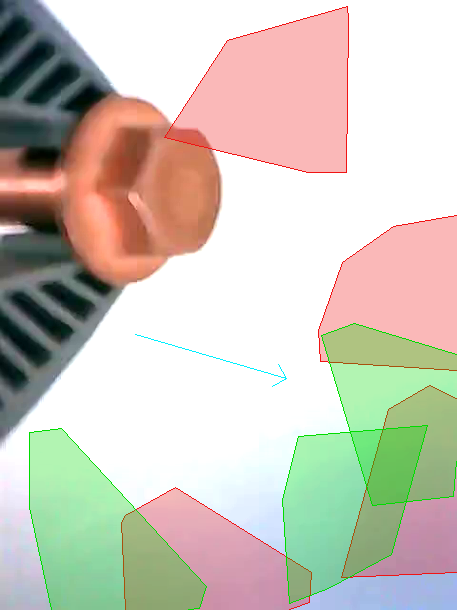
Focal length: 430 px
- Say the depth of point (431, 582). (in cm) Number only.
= 28.9
